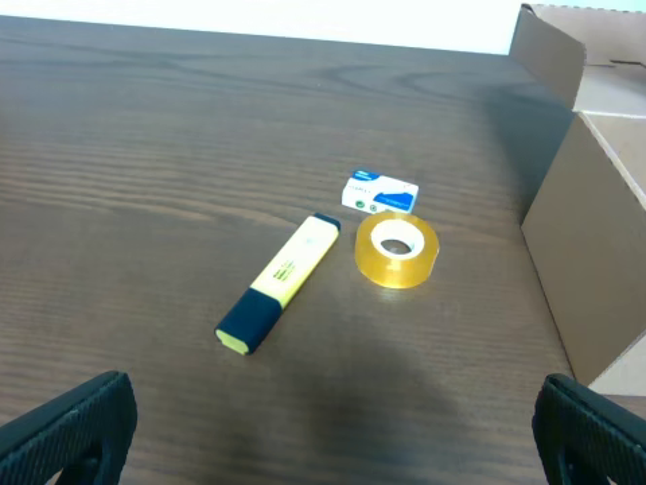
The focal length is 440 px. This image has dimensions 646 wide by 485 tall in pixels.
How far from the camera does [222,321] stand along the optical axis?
0.808 feet

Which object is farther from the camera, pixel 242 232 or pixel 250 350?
pixel 242 232

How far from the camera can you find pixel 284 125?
41.7cm

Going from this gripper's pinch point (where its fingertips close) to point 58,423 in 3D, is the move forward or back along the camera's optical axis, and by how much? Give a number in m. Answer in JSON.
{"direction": "back", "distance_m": 0.022}

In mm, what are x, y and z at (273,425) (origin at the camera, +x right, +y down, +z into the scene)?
(-25, 93, 222)

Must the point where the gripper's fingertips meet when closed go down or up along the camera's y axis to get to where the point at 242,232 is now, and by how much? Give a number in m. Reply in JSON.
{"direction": "up", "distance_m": 0.041}

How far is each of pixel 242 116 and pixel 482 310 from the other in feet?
0.94

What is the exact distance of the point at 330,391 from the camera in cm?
23.6

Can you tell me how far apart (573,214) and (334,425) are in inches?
7.11

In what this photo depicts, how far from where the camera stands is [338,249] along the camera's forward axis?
12.16 inches

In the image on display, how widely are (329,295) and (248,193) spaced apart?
0.12 m

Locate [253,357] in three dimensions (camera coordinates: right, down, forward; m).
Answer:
(-0.039, 0.065, 0.248)

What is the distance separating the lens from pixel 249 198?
1.119 ft

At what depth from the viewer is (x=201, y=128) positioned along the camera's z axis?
40.8cm

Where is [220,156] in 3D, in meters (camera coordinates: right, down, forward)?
(-0.088, -0.073, 0.378)

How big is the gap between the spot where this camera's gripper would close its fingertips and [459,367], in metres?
0.18

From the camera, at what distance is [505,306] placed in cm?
28.0

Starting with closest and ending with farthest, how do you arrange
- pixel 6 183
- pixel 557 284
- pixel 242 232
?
pixel 557 284 < pixel 242 232 < pixel 6 183

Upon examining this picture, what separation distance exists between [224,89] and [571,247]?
14.35 inches

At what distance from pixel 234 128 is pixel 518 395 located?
319 mm

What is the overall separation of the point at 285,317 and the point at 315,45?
1.344ft

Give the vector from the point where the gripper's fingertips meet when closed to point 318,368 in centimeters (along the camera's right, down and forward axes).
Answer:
(-0.4, 3.7, 15.0)

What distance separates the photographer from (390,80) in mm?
496

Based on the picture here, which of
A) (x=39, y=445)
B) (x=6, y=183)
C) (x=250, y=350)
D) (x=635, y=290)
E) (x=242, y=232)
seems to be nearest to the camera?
(x=39, y=445)

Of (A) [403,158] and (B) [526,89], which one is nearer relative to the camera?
(A) [403,158]

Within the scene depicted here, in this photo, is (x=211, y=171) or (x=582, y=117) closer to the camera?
(x=582, y=117)

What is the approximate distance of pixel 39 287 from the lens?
0.28m
